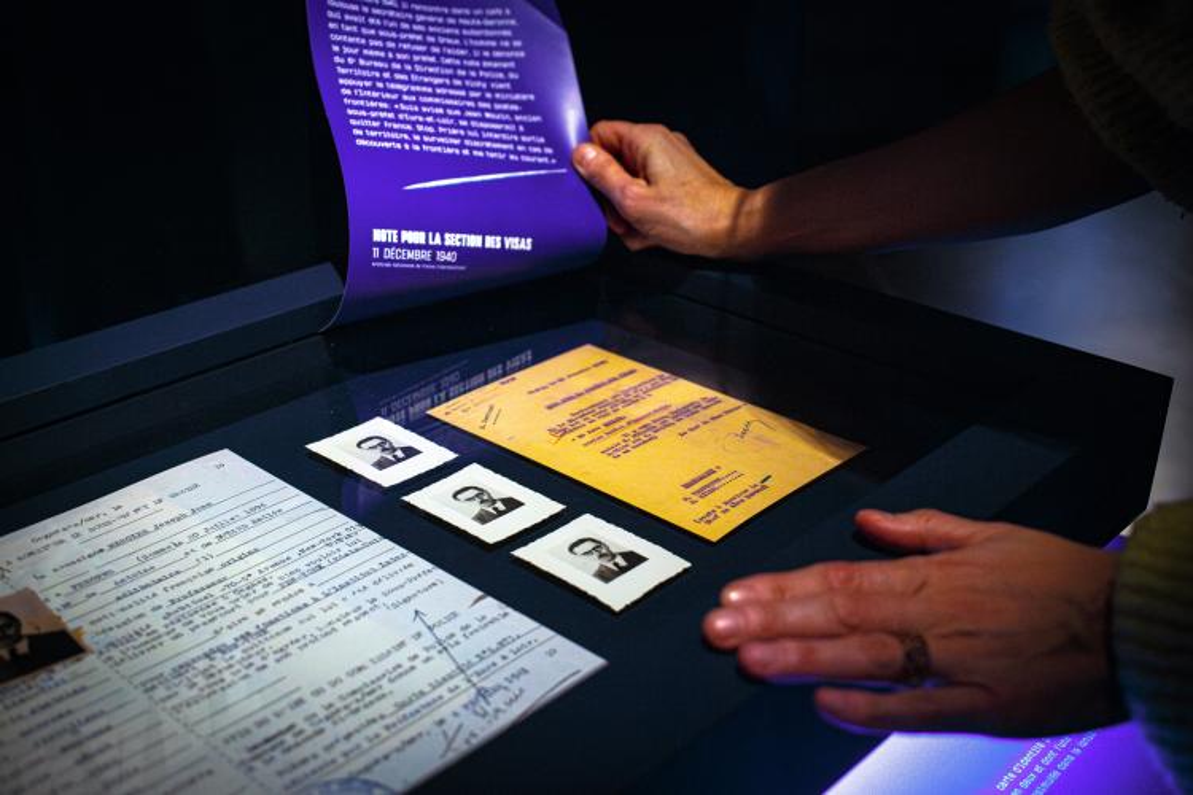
The actual distance between the yellow document at x=651, y=438 and point x=637, y=209 is close to 18.5 cm.
Along the camera's viewing axis, point x=694, y=480 is 73.0 cm out.
Along the camera's viewing axis, the small photograph on document at x=603, y=562 is 67.3 cm out.
The photo places the yellow document at x=651, y=438 at a depth of 76.4 cm.
Between point x=77, y=248 and point x=637, y=209, the object deeper in the scene is point x=637, y=209.
From the viewpoint of this photo, point x=431, y=252 is 84.3 cm away.
The small photograph on document at x=603, y=562 and point x=77, y=248 are 29.2 cm apart.
